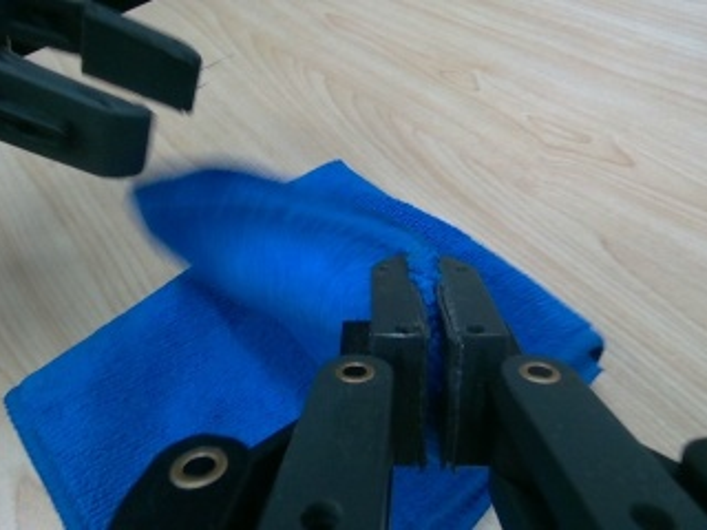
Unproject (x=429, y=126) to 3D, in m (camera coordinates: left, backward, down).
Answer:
(-0.043, -0.265, -0.077)

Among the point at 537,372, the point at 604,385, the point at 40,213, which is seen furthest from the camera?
the point at 40,213

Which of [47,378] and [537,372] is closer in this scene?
[537,372]

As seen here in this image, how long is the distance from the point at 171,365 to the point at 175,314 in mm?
22

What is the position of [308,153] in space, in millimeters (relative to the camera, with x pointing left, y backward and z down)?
(25, -269, -62)

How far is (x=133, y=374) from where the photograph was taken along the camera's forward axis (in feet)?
0.604

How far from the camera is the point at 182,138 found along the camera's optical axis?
0.297m

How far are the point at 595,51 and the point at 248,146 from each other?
0.217 meters

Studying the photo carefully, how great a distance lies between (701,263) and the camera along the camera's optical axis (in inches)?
7.32

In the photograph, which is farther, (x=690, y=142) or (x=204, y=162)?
(x=204, y=162)

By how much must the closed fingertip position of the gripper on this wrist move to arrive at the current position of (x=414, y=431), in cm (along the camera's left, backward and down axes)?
(0.5, 3.5, 2.0)

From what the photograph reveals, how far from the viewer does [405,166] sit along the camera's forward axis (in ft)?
0.818

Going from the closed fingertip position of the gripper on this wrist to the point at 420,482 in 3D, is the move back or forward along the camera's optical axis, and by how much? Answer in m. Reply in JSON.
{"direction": "forward", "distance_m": 0.028}

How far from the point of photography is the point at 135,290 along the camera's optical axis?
229 millimetres

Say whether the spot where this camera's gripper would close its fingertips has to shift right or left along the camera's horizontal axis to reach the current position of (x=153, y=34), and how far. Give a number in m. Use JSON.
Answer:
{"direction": "left", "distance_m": 0.087}

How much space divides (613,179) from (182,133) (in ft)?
0.804

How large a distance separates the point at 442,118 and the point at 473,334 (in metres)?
0.217

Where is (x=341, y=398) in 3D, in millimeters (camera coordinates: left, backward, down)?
(2, -64, 18)

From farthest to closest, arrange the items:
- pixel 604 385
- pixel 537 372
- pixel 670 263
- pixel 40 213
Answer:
1. pixel 40 213
2. pixel 670 263
3. pixel 604 385
4. pixel 537 372

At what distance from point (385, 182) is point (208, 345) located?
0.117m

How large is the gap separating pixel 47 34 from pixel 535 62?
250mm

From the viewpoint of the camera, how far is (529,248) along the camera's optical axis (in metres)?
0.205

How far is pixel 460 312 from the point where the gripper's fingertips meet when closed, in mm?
29

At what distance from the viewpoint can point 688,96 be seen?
0.811 feet

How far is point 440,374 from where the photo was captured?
8.2 cm

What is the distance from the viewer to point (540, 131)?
24.9 cm
